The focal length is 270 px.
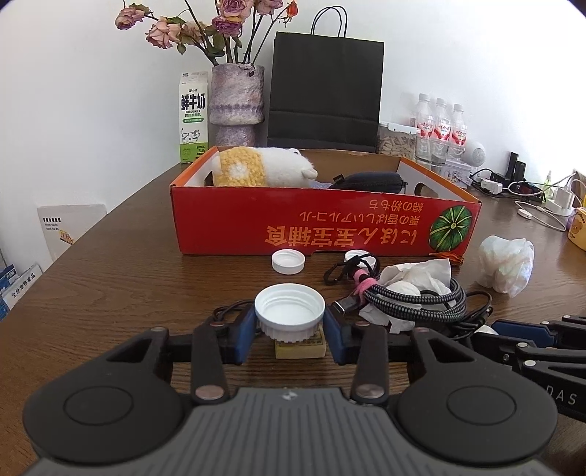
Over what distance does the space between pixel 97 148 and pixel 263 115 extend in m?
0.573

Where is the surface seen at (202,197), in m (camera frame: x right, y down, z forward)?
(-0.077, -0.042, 0.229)

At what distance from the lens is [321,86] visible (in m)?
0.542

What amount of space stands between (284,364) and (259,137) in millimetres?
601

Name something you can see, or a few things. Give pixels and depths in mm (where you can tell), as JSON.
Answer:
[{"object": "red cardboard box", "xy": [322, 223], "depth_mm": 251}, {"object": "small beige block", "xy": [300, 347]}, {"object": "large white lid", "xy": [289, 309], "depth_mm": 149}, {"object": "milk carton", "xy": [193, 117], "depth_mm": 580}, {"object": "black paper bag", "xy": [325, 95], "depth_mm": 551}, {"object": "dark pouch", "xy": [366, 181], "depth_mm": 273}]

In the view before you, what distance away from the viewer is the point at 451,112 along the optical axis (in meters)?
0.624

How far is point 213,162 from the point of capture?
28.4 cm

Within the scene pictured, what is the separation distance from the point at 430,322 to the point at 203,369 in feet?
0.501

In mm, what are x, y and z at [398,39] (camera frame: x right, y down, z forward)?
(294, -563, 549)

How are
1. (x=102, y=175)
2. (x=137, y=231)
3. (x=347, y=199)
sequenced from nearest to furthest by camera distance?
(x=347, y=199)
(x=137, y=231)
(x=102, y=175)

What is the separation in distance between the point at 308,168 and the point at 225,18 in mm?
387

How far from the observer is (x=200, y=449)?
3.9 centimetres

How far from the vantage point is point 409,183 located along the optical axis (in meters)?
0.414

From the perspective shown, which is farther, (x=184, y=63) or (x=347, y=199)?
(x=184, y=63)

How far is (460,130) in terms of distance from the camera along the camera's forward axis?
2.059ft

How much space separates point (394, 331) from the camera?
0.180 meters

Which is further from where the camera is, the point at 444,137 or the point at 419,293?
the point at 444,137

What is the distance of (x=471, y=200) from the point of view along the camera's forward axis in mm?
268
